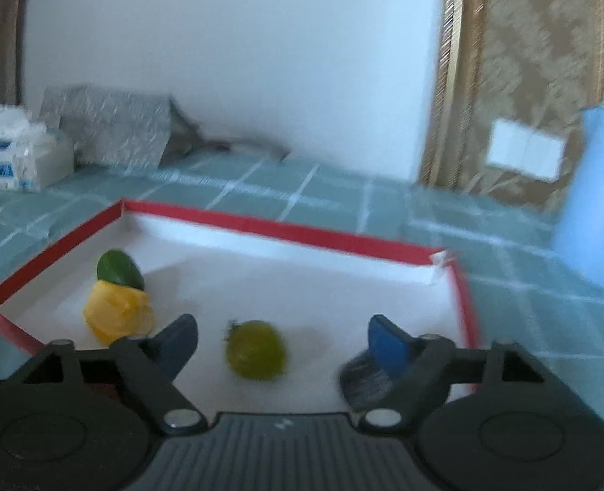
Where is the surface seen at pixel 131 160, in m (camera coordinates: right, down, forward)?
(-0.266, -0.133, 0.479)

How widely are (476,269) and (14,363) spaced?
0.424 m

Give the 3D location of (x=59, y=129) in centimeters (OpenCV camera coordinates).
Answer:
(-41.2, -19.8, 45.5)

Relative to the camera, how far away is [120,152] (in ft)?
1.569

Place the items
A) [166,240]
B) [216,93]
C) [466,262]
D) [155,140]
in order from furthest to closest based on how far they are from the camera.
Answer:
[216,93] → [155,140] → [466,262] → [166,240]

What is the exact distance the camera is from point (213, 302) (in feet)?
0.816

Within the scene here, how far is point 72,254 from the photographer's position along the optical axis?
248 millimetres

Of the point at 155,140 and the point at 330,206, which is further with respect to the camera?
the point at 155,140

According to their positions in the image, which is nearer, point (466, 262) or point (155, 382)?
point (155, 382)

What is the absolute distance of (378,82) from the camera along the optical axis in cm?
65.5

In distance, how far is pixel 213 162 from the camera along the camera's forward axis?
54.2cm

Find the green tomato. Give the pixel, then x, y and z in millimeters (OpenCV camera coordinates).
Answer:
(255, 349), at (-25, 57, 181)

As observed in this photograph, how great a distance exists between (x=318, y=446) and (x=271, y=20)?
0.784 m

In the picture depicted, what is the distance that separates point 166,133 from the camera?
1.571ft

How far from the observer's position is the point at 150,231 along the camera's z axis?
32.1cm

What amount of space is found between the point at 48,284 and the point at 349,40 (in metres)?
0.687

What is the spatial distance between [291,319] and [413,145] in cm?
58.9

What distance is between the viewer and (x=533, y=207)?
0.608 meters
